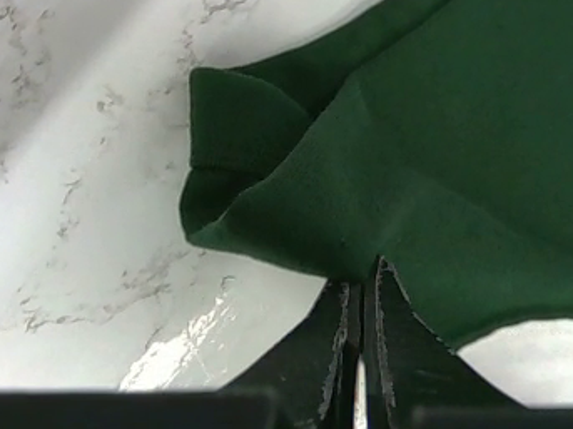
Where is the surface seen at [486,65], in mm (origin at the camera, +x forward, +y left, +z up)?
(214, -68, 50)

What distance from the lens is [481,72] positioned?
0.702 feet

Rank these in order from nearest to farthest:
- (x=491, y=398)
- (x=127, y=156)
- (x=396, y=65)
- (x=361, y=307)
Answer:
(x=491, y=398)
(x=361, y=307)
(x=127, y=156)
(x=396, y=65)

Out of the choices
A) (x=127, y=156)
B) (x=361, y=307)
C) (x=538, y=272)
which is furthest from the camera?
(x=538, y=272)

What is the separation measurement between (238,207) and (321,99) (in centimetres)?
4.3

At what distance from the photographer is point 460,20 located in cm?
20.6

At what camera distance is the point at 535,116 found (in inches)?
8.88

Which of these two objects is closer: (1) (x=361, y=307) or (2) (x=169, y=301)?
(1) (x=361, y=307)

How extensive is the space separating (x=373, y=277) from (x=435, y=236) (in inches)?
3.40

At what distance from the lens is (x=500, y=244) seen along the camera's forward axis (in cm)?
22.6

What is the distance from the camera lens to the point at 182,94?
17.8 centimetres

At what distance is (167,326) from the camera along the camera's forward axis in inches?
7.31

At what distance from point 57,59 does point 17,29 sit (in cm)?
1.1

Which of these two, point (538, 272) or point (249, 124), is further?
point (538, 272)

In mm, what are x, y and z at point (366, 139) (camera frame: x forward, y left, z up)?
(198, -25, 23)

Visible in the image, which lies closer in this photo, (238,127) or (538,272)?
(238,127)

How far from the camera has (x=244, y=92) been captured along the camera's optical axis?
17.9cm

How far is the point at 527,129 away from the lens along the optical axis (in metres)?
0.225

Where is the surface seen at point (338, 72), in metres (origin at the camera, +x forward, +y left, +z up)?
(0.194, -0.016, 0.042)

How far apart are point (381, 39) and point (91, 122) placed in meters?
0.088

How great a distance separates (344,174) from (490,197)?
6.6cm

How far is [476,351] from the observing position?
23.1cm

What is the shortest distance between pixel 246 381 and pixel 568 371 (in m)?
0.199
